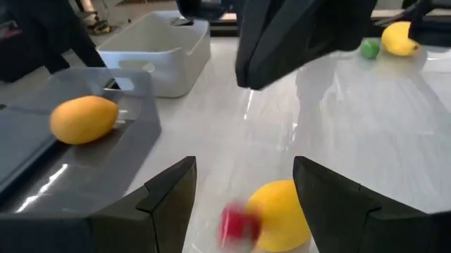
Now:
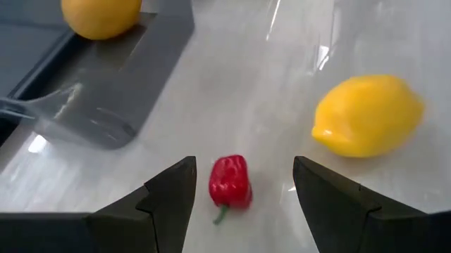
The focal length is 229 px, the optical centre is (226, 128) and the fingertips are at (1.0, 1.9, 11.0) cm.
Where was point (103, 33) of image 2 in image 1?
[81, 139]
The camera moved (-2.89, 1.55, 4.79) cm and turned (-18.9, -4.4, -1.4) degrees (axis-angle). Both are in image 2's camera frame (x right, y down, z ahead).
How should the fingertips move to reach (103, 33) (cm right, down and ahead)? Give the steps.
Same point in image 1: (81, 139)
Lens distortion: small, but the point shifts too little to triangulate reliably
Estimated depth ≈ 23.7 cm
Right of the camera ≈ -13.0 cm
Down from the camera ≈ -10.0 cm
From the fingertips = (right, down, depth) − fingertips = (-13.0, -10.0, 23.7) − (1.0, 1.9, 11.0) = (-14.0, -11.9, 12.7) cm
Would closing now pinch that exact spot? no
